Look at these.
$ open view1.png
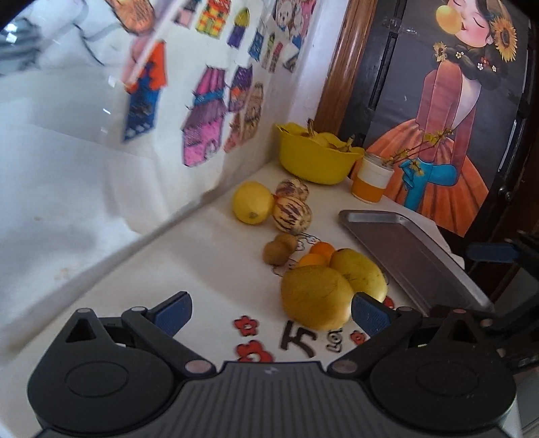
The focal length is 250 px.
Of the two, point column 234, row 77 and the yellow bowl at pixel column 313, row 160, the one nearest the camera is point column 234, row 77.
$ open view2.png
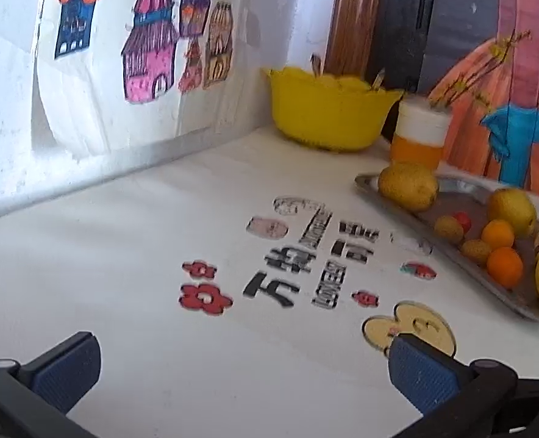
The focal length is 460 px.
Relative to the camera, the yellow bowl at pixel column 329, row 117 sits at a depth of 60.7 cm.
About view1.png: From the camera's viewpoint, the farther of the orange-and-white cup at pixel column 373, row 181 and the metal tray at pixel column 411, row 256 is the orange-and-white cup.
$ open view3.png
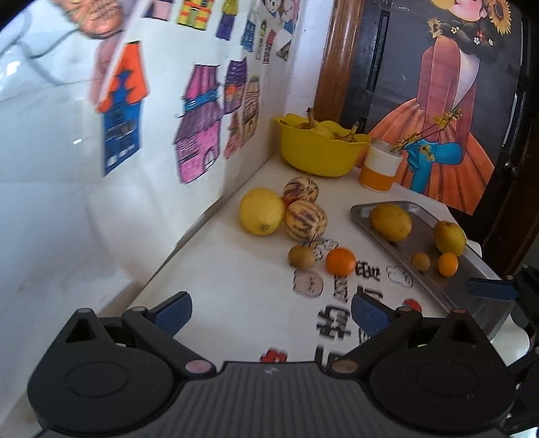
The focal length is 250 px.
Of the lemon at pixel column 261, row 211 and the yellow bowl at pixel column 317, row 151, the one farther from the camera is the yellow bowl.
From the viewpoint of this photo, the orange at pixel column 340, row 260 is 26.0 cm away.
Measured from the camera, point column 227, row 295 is 21.5 cm away.
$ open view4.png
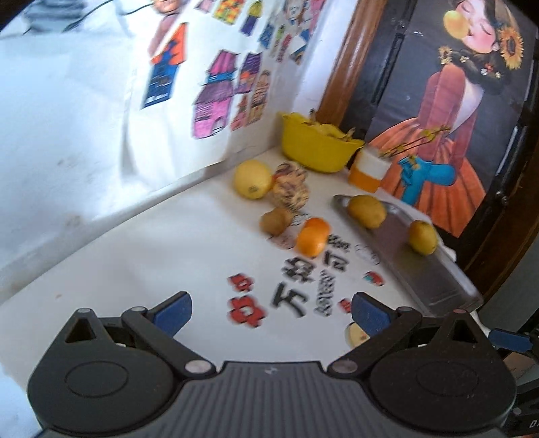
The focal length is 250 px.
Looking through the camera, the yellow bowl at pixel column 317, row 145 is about 50.1 cm away.
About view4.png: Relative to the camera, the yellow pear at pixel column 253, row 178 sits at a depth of 32.7 cm.
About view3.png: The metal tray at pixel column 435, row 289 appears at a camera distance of 26.4 cm.
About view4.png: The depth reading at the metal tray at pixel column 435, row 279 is 33.7 cm.
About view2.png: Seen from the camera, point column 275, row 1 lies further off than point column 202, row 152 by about 12.1 cm.
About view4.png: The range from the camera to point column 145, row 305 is 15.1 cm.
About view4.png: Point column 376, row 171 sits 53.7 cm from the camera.
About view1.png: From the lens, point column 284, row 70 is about 43.5 cm away.
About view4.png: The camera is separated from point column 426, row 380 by 4.6 cm.
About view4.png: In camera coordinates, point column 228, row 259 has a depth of 23.5 cm.
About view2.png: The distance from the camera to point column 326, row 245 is 35.7 cm.
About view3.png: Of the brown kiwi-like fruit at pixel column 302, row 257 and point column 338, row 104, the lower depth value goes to the brown kiwi-like fruit at pixel column 302, row 257.
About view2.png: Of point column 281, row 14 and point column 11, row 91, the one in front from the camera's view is point column 11, row 91.
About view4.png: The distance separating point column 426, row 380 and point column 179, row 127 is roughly 26.7 cm.
